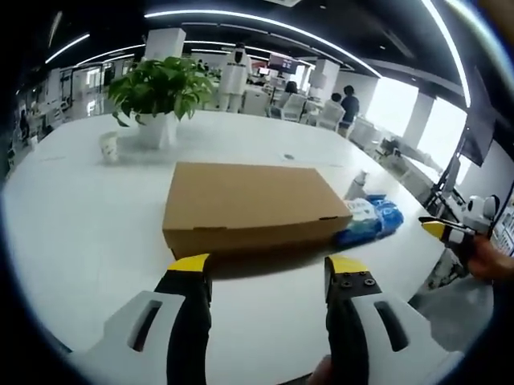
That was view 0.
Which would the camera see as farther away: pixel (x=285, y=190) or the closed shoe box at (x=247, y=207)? Pixel (x=285, y=190).
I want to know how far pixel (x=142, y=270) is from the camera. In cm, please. 18.9 cm.
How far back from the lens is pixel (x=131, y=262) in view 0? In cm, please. 19.0 cm.
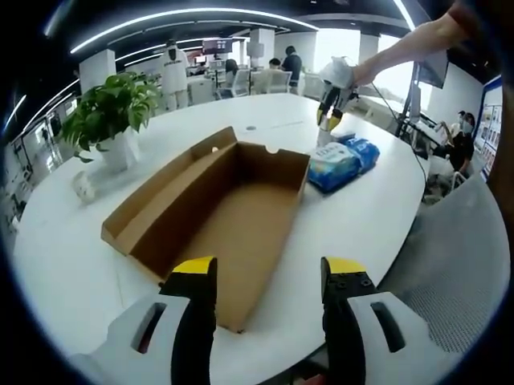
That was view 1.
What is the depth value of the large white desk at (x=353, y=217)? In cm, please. 30.6 cm.
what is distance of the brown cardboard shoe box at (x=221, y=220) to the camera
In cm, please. 29.5 cm.
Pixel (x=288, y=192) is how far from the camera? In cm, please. 35.4 cm.
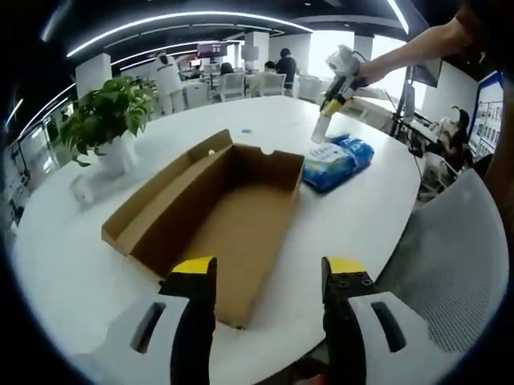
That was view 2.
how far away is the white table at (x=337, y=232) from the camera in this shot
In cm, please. 28.5 cm.
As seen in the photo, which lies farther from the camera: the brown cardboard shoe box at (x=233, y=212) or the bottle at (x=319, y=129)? The bottle.
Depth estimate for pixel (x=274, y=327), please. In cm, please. 16.6 cm.
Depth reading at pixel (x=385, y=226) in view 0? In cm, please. 34.9 cm.
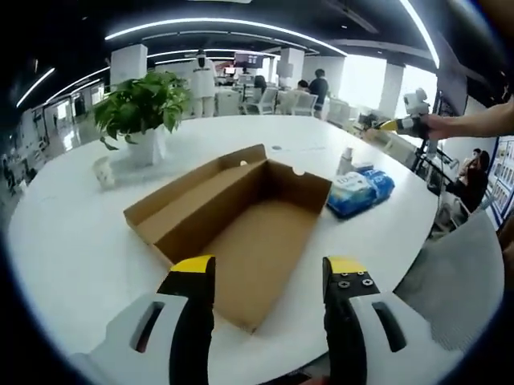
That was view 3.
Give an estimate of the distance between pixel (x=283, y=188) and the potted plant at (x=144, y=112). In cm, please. 43.1 cm.
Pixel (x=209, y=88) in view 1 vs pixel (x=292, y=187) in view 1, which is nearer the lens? Pixel (x=292, y=187) in view 1.
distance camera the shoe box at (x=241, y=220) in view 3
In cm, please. 33.3 cm.
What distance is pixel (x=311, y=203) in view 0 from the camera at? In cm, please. 26.9 cm.
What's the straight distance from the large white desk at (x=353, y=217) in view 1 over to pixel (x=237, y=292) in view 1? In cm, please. 25.6 cm.
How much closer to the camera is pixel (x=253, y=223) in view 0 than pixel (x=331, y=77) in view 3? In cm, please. 458.6 cm.
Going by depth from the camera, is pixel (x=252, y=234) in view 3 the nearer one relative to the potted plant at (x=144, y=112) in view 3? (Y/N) Y.
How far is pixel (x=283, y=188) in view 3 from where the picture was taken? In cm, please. 38.1 cm.
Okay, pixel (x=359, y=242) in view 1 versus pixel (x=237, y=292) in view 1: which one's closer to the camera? Pixel (x=237, y=292) in view 1.
